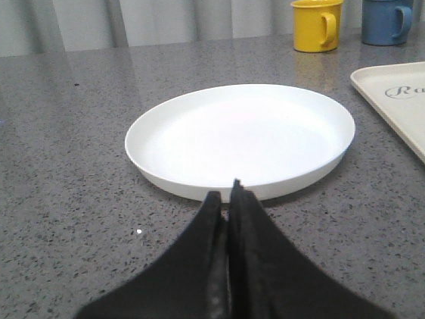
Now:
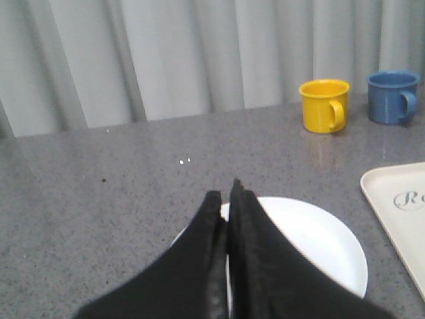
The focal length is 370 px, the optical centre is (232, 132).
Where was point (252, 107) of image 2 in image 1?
[240, 37]
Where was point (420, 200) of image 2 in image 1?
[413, 92]
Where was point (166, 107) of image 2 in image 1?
[149, 32]
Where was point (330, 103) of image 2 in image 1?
[323, 14]
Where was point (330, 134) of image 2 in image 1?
[321, 52]
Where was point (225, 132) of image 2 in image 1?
[210, 53]
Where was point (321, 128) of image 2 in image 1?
[312, 45]
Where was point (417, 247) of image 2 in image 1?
[409, 122]
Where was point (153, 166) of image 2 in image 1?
[131, 75]
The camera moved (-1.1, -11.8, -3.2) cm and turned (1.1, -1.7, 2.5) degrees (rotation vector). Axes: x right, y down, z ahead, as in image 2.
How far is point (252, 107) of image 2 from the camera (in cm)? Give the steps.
In image 1: (240, 37)
Lens distortion: small
Without the rotation = (240, 37) rotated by (-1.1, 1.7, -2.5) degrees = (247, 44)
Shift in y = 44 - 107 = -63 px
Pixels from centre = 44 - 132 = -88 px
Depth = (focal length × move down - pixels from centre × move ahead) / shift = (370 × (-11.8) - (-88) × (-3.2)) / (-63) = (-4366 - 281.6) / (-63) = -4647.6 / (-63) = 73.8 cm
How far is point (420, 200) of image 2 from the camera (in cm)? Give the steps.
In image 1: (413, 92)
Lens distortion: small
Without the rotation = (413, 92) rotated by (-1.1, 1.7, -2.5) degrees = (425, 90)
Shift in y = 90 - 200 = -110 px
Pixels from centre = 90 - 132 = -42 px
Depth = (focal length × move down - pixels from centre × move ahead) / shift = (370 × (-11.8) - (-42) × (-3.2)) / (-110) = (-4366 - 134.4) / (-110) = -4500.4 / (-110) = 40.9 cm
